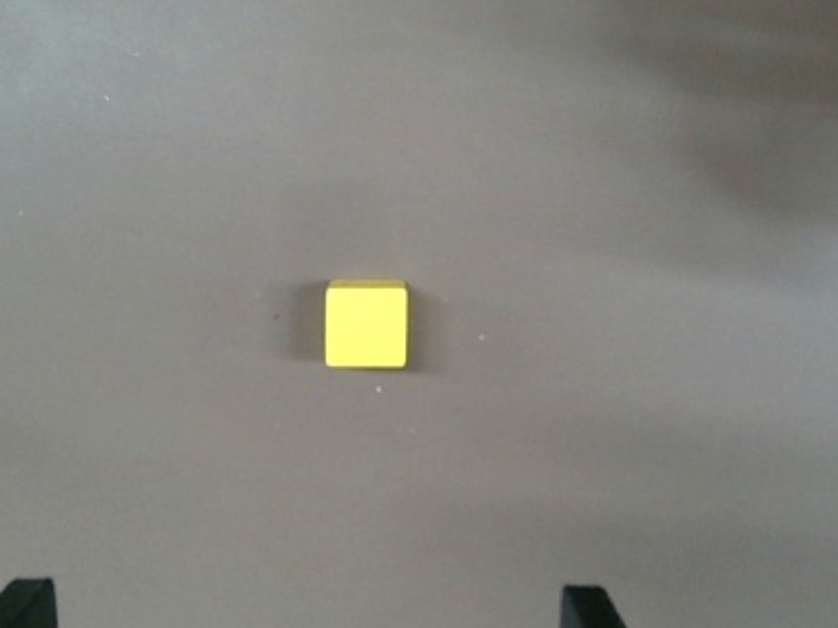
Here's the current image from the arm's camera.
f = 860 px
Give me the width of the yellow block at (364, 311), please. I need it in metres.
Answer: 0.049
